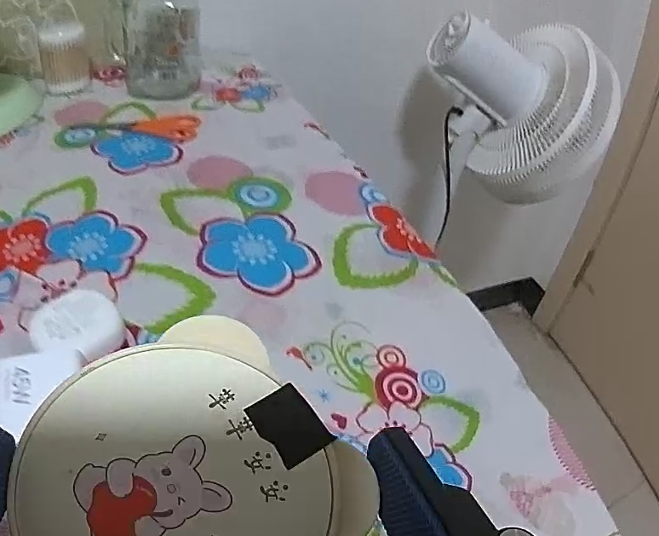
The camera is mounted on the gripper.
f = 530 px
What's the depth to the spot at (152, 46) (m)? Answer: About 0.478 meters from the camera.
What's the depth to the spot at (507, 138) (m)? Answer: About 0.704 meters from the camera.
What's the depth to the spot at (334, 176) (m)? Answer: About 0.439 meters from the camera.
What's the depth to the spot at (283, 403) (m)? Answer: About 0.118 meters from the camera.
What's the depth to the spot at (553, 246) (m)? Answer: About 1.322 meters from the camera.
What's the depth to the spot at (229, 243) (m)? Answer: About 0.354 meters from the camera.
